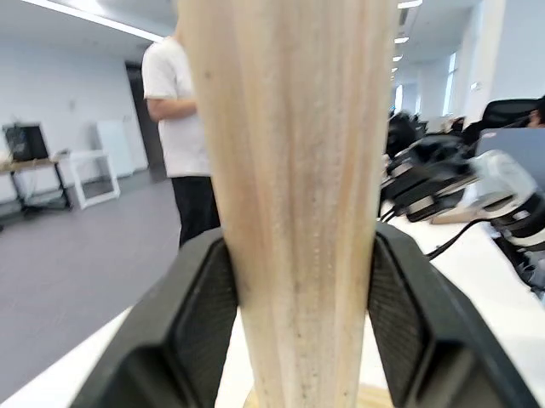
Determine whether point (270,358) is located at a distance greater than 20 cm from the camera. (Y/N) N
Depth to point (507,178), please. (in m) approximately 0.294 m
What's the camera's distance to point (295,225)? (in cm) approximately 6.6 cm
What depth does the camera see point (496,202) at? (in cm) approximately 30.7 cm
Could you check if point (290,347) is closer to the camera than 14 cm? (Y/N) Y
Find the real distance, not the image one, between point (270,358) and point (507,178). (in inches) approximately 13.4 in
